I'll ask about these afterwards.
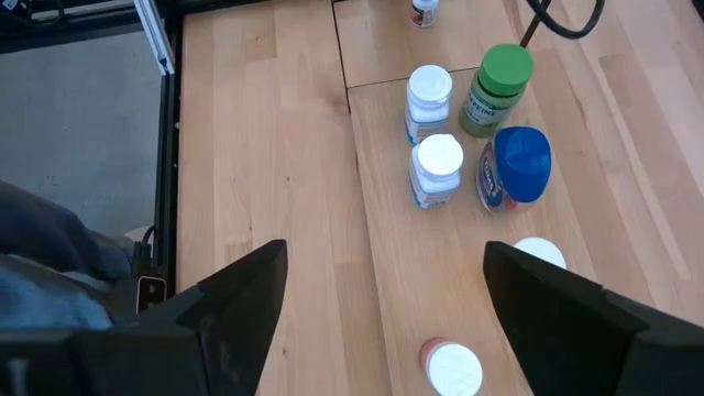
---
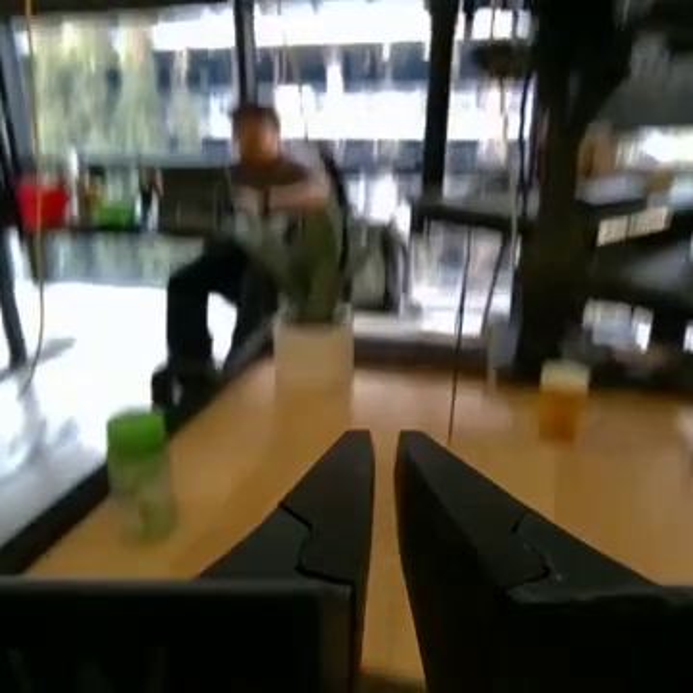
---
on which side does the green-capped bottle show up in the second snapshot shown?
left
